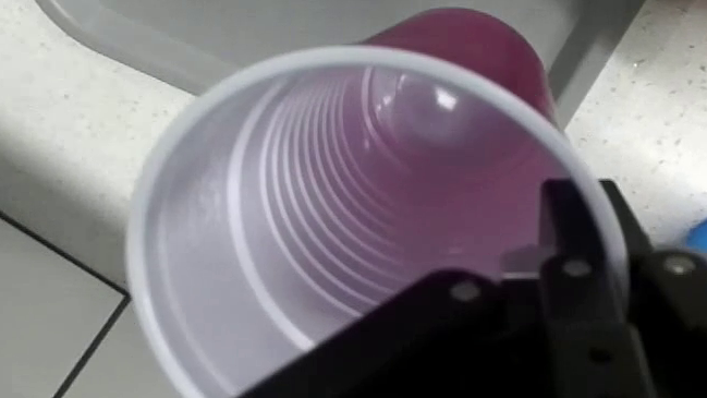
Q: i need the depth for point x=113, y=147
A: 52.0 cm
Q: i need the depth for the magenta cup seen at x=376, y=201
A: 23.2 cm
Q: i need the depth for point x=264, y=131
A: 19.9 cm
Q: i need the depth for point x=604, y=38
A: 37.6 cm
Q: i need the depth for point x=269, y=245
A: 20.5 cm
Q: i need the depth for point x=367, y=207
A: 22.9 cm
Q: point x=31, y=266 or point x=655, y=58 nearer to camera
A: Point x=655, y=58
